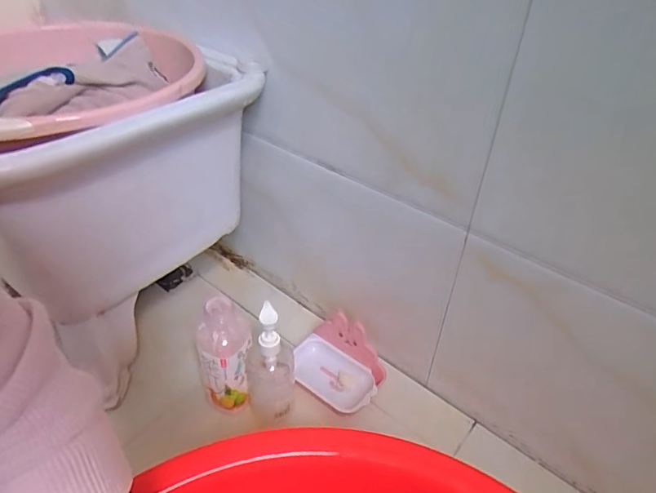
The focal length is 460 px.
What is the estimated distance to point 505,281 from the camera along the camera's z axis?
527 mm

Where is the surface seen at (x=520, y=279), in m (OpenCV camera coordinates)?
(0.214, 0.037, 0.511)

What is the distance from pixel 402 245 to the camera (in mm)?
618

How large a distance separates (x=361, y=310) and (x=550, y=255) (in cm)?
29.1

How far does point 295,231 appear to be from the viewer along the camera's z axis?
2.516 feet

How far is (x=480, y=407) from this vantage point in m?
0.649

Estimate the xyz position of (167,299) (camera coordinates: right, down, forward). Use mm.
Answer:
(-295, 97, 847)

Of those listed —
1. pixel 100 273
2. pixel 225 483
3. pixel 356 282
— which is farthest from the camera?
pixel 356 282

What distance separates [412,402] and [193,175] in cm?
46.9

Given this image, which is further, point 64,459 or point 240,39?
point 240,39

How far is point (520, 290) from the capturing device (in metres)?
0.521

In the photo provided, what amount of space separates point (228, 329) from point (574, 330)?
1.334ft

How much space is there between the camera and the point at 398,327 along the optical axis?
0.696 metres

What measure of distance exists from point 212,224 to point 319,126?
19.5 cm

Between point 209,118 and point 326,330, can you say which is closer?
point 209,118

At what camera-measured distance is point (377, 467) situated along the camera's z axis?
1.343 feet

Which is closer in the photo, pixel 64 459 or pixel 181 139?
pixel 64 459

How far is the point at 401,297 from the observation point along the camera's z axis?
0.671 m

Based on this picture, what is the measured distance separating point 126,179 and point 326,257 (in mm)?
343

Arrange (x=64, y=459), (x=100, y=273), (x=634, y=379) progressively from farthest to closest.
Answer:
(x=100, y=273) > (x=634, y=379) > (x=64, y=459)

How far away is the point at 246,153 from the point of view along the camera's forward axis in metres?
0.747

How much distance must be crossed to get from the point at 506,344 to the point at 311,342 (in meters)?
0.302

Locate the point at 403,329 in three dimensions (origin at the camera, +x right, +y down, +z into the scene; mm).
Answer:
(113, 125, 691)
